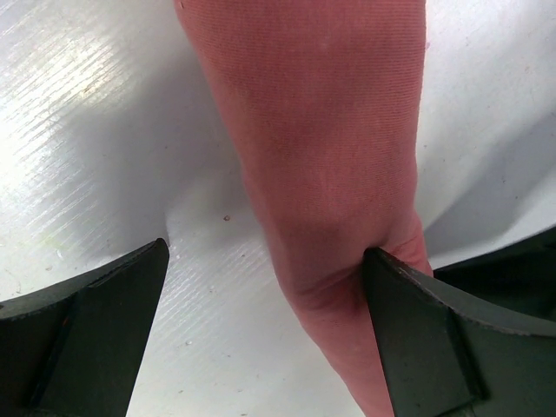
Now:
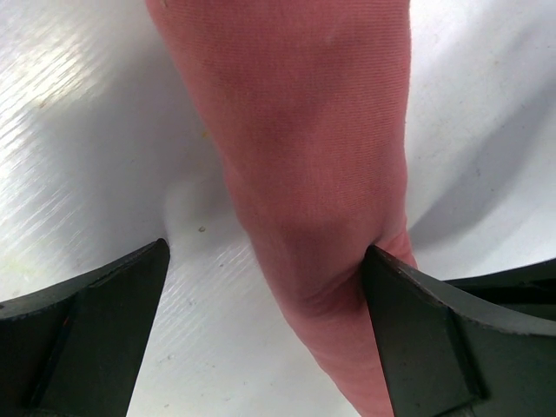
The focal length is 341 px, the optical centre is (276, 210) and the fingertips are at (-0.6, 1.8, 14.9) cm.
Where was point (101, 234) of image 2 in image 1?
[129, 219]
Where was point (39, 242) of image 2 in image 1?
[73, 221]
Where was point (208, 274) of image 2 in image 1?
[230, 263]
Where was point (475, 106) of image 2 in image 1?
[503, 111]
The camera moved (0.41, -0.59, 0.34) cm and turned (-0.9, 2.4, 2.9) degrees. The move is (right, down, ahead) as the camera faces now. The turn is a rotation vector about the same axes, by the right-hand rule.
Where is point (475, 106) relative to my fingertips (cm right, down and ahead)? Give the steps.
Same point in image 1: (503, 111)
Lens distortion: small
Without the rotation = (503, 111) rotated by (0.9, -2.4, -2.9) degrees = (479, 97)
Parallax in y = 97 - 106 = -9 px, too small to triangulate
Estimated depth ≈ 18.7 cm
Right of the camera ≈ 11.1 cm
Down from the camera ≈ -5.8 cm
From the fingertips = (right, down, depth) - fingertips = (11.1, -5.8, 18.7) - (-0.6, 1.8, 14.9) = (11.7, -7.6, 3.8) cm
Would the fingertips close on that exact spot? no
